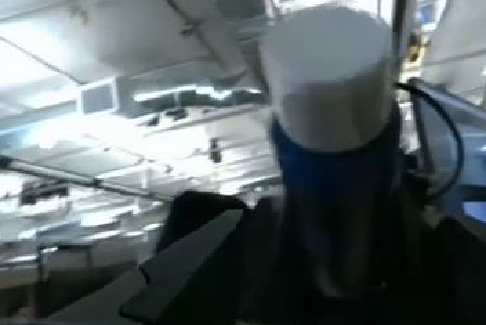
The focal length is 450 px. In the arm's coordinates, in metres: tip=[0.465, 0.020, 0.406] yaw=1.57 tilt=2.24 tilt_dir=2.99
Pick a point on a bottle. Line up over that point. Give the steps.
Bottle: at (337, 203)
Spot straight below the gripper: (347, 230)
Gap right in the image ≈ -0.001 m
Gap up in the image ≈ 0.003 m
Image right, in the arm's axes = (cos(yaw), sin(yaw)) = (cos(1.57), sin(1.57)) = (0.001, 1.000)
Image up, in the arm's axes = (-sin(yaw), cos(yaw)) = (-1.000, 0.001)
Move = gap right · image right + gap up · image up = -0.001 · (0.001, 1.000) + 0.003 · (-1.000, 0.001) = (-0.003, -0.001) m
Target = tip + move = (0.465, 0.020) + (-0.003, -0.001) = (0.462, 0.019) m
Length of the move = √((-0.003)² + (-0.001)²) = 0.003 m
Lined up before moving (within 0.02 m)? 0.003 < 0.02, so yes
